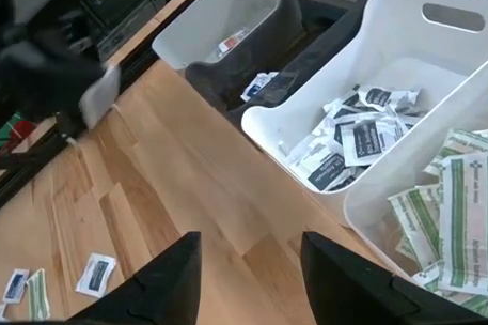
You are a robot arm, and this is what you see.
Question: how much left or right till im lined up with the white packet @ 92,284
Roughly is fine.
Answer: Left: 0.18 m

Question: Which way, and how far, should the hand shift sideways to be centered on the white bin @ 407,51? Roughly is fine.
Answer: Right: 0.18 m

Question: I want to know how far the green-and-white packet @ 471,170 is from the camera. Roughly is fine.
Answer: 0.22 m

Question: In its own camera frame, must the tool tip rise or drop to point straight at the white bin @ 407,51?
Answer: Up

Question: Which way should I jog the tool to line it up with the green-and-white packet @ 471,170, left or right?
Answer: Right

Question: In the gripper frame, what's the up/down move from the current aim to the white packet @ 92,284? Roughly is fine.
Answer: Down: 0.22 m

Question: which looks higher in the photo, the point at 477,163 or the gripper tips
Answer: The point at 477,163

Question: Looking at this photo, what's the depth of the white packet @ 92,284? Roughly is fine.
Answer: 0.44 m

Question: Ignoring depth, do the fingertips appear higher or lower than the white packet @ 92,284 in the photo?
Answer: Higher

